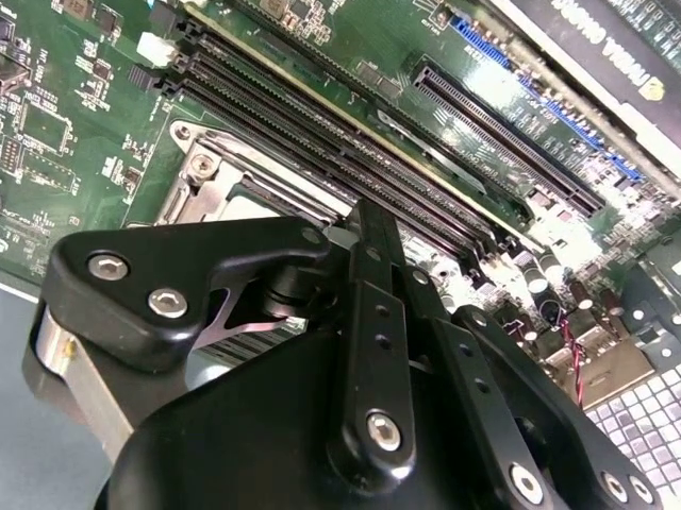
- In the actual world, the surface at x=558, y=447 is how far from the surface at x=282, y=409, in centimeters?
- It's about 5.9 centimeters.
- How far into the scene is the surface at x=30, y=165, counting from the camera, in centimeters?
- Approximately 17.0 centimeters.
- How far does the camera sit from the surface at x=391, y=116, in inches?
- Estimated at 5.8 inches.
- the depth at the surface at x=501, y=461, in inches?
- Approximately 2.6 inches.
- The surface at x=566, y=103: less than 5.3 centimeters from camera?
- no
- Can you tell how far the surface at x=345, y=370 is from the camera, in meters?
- Roughly 0.072 meters from the viewpoint.
